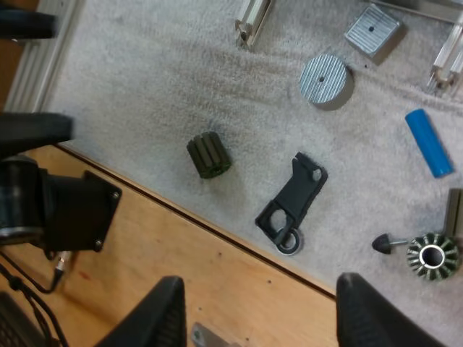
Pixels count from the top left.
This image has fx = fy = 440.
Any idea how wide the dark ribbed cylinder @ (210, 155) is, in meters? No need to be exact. I'd put it at 0.04 meters.
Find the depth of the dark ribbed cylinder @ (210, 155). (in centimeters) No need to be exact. Close to 49 centimeters.
